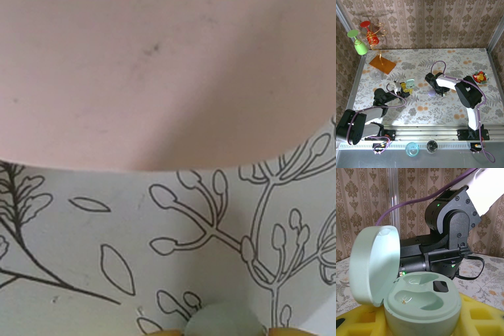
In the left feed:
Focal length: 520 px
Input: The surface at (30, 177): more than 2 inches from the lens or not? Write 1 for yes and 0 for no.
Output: 1
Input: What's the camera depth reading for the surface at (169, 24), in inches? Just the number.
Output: 1.9
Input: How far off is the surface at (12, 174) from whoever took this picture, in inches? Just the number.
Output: 3.0
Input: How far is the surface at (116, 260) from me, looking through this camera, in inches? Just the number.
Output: 3.4
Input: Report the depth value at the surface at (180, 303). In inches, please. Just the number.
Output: 3.7
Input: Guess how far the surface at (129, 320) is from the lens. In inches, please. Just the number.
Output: 3.6
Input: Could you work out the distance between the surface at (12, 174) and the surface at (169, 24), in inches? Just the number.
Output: 1.5
